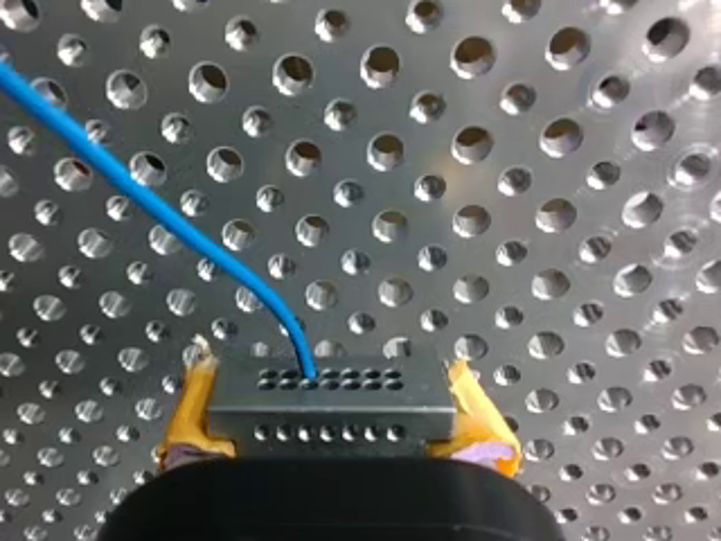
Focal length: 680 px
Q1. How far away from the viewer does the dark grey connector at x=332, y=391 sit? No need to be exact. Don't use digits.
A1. one hundred fifteen millimetres

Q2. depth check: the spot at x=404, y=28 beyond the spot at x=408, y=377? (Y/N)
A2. Y

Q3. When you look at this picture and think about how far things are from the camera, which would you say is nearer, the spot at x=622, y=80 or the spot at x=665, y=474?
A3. the spot at x=622, y=80

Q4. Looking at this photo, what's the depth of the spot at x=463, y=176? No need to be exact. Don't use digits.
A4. one hundred sixty-eight millimetres

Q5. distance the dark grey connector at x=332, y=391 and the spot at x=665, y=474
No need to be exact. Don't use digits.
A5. one hundred forty-six millimetres

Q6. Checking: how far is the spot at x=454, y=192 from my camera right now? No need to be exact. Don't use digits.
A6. one hundred seventy millimetres

